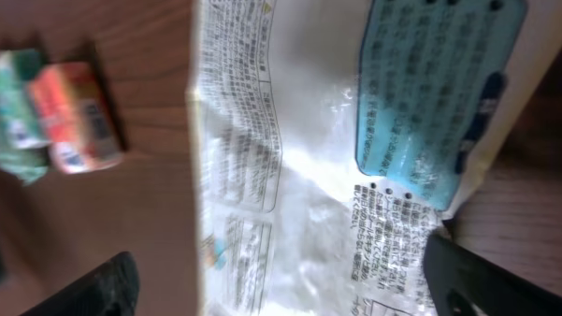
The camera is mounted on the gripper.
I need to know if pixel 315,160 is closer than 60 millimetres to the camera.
No.
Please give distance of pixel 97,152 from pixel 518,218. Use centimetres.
They're about 23.2 centimetres apart.
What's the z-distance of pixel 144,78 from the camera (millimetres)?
Its depth is about 191 millimetres.
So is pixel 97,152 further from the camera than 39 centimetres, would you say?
No.
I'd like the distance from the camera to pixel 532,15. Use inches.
Looks like 3.8 inches.
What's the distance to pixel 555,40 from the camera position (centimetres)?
Around 9.6 centimetres.
